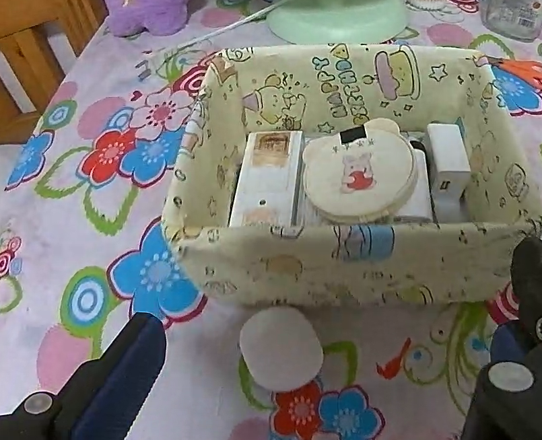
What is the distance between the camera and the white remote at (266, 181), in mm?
300
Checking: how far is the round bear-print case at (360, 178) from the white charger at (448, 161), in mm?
71
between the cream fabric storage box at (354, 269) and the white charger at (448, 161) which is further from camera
white charger
